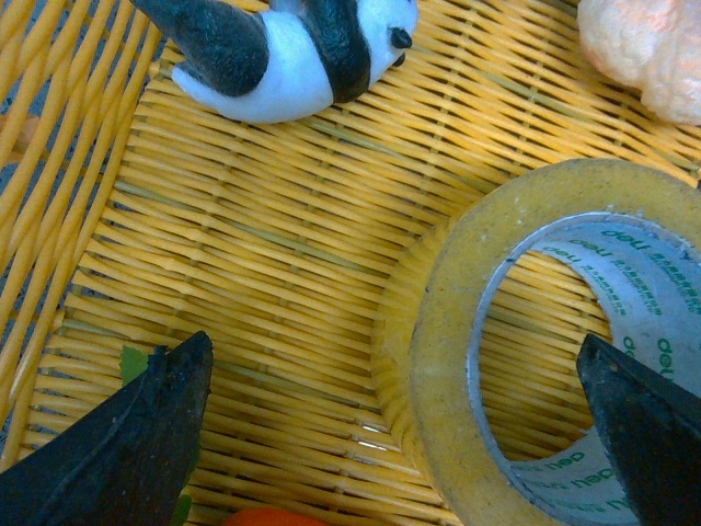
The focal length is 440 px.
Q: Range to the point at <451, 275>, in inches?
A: 4.1 inches.
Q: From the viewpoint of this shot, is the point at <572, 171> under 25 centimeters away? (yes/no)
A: Yes.
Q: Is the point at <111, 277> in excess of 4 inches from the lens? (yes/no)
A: Yes.
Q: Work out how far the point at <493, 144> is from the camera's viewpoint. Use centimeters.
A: 16.5 centimeters.
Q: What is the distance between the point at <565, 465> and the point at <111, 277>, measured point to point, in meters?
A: 0.159 meters.
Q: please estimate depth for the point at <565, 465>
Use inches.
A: 5.6 inches.
